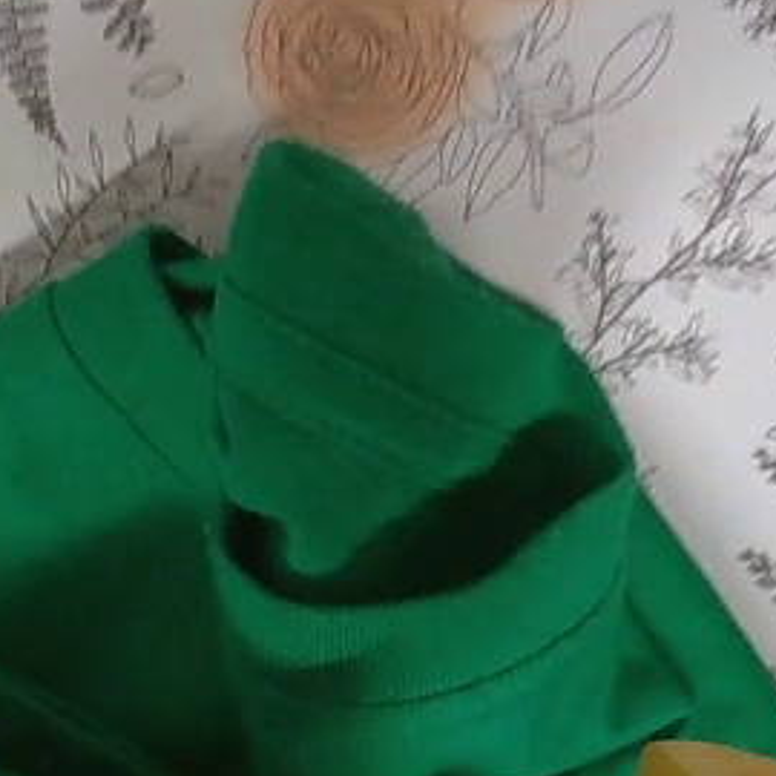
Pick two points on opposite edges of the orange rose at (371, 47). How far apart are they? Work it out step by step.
Actual size ≈ 4.1 cm
Opposite edges: (245, 47), (475, 47)
Size in the image = 475 − 245 = 230 px
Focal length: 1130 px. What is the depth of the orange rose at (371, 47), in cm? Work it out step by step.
Distance from the camera = focal length × actual size ÷ size in the image = 1130 × 4.1 ÷ 230 = 20.1 cm
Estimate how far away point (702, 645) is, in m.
0.184
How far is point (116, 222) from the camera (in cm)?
20.0
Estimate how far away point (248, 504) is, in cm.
16.0
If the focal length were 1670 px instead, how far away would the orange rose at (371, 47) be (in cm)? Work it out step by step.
Distance from the camera = focal length × actual size ÷ size in the image = 1670 × 4.1 ÷ 230 = 29.8 cm
